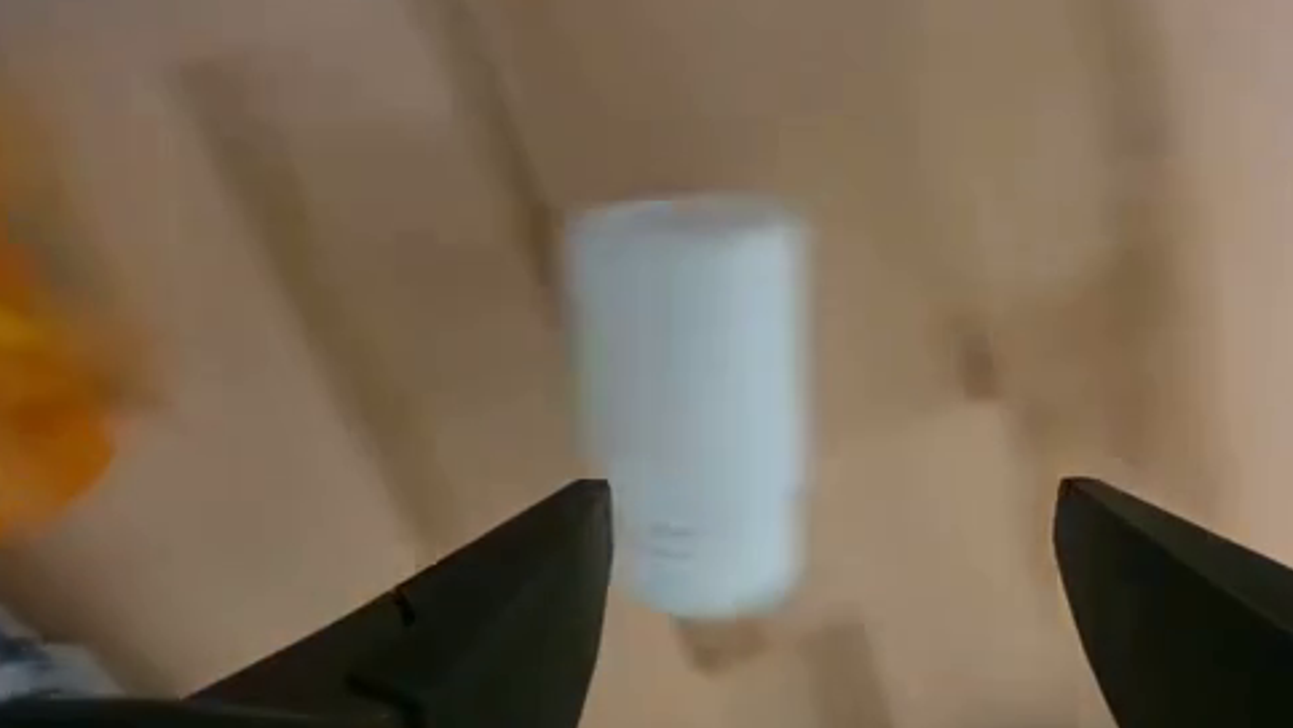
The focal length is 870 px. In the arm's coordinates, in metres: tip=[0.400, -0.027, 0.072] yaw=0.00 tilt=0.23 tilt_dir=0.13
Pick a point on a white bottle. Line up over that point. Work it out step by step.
White bottle: at (686, 266)
Going straight down, the gripper lands at: (766, 392)
Error right in the picture ≈ -0.015 m
Error up in the picture ≈ 0.025 m
Picture right, in the arm's axes = (cos(yaw), sin(yaw)) = (cos(0.00), sin(0.00)) = (1.000, 0.000)
Picture up, in the arm's axes = (-sin(yaw), cos(yaw)) = (0.000, 1.000)
Move = error right × picture right + error up × picture up = -0.015 × (1.000, 0.000) + 0.025 × (0.000, 1.000) = (-0.015, 0.025) m
Goal = tip + move = (0.400, -0.027) + (-0.015, 0.025) = (0.385, -0.002) m
Distance to move = √((-0.015)² + 0.025²) = 0.029 m
Lined up before the move (within 0.02 m)? 0.029 ≥ 0.02, so no
